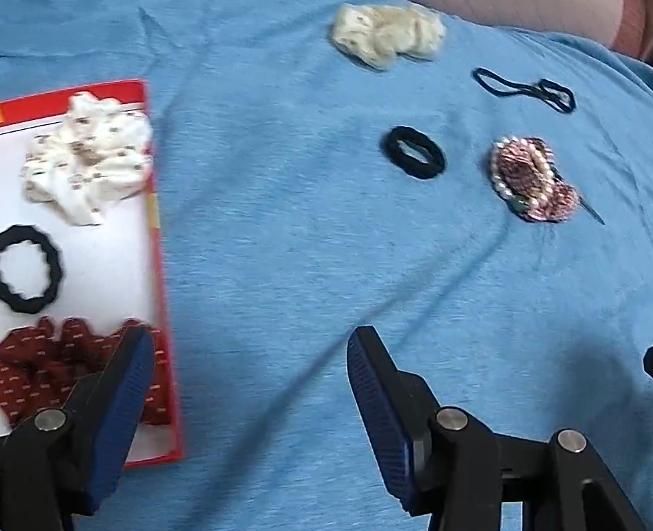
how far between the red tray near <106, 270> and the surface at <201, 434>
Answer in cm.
roughly 10.8 cm
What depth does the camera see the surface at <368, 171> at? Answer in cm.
roughly 31.3 cm
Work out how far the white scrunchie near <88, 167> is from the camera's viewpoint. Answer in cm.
roughly 22.2 cm
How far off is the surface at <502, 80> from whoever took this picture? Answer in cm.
roughly 42.3 cm
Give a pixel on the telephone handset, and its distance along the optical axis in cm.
No telephone handset in view, so I can't say.
